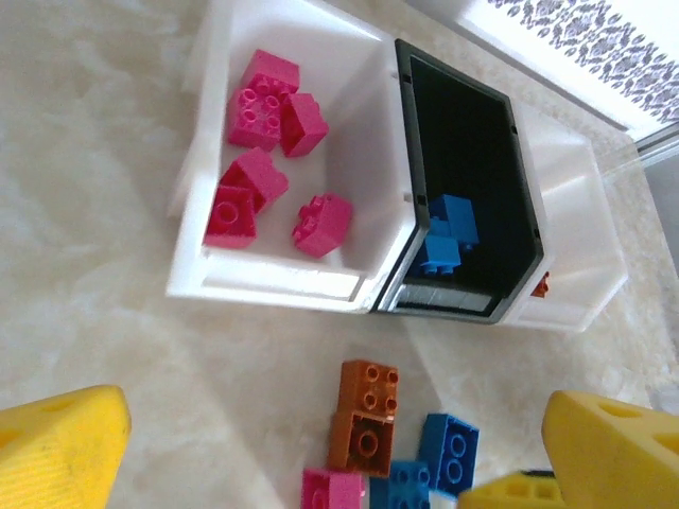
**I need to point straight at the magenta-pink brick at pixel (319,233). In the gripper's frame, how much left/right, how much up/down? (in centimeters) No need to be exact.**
Aligning the claw with the magenta-pink brick at pixel (319,233) in the gripper's own frame takes 1 centimeter to the left and 3 centimeters down.

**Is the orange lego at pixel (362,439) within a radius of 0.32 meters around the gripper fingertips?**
yes

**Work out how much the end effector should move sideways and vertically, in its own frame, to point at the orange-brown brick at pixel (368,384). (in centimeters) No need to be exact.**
The sideways and vertical offset from the gripper's axis to the orange-brown brick at pixel (368,384) is 2 centimeters to the right and 11 centimeters down.

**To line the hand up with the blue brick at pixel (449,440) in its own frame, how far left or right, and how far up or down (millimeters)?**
To line the gripper up with the blue brick at pixel (449,440) in its own frame, it should move 75 millimeters to the right and 156 millimeters down.

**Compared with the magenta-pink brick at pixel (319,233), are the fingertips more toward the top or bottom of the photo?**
The fingertips are nearer the bottom of the photo than the magenta-pink brick at pixel (319,233).

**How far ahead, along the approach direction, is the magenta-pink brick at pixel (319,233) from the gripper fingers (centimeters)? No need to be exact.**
The forward offset of the magenta-pink brick at pixel (319,233) from the gripper's fingertips along the gripper's pointing direction is 17 centimeters.

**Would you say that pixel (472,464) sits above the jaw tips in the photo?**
No.

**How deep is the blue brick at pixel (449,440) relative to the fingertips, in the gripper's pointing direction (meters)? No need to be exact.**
The forward offset of the blue brick at pixel (449,440) from the gripper's fingertips along the gripper's pointing direction is 0.12 meters.

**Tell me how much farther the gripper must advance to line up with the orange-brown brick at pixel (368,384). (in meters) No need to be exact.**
In the pointing direction, the distance still to close between the jaws and the orange-brown brick at pixel (368,384) is 0.13 meters.

